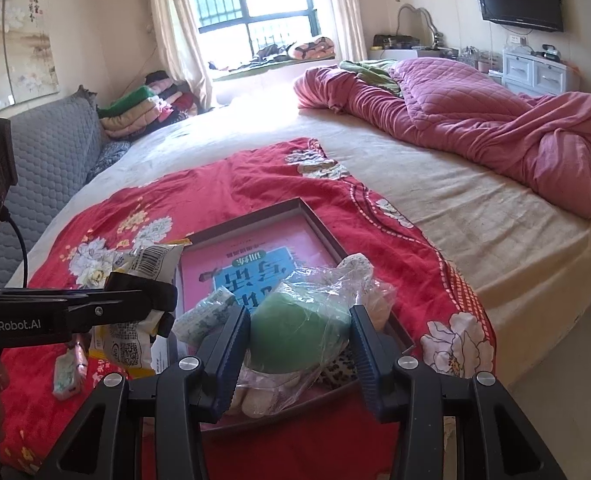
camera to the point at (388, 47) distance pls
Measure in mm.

Approx. 2357mm

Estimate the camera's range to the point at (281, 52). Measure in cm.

Approx. 271.7cm

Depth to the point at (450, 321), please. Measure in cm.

Approx. 23.6cm

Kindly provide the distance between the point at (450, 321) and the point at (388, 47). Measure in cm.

Approx. 324.9cm

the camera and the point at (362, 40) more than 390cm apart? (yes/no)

No

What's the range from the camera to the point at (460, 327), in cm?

Approx. 22.6cm

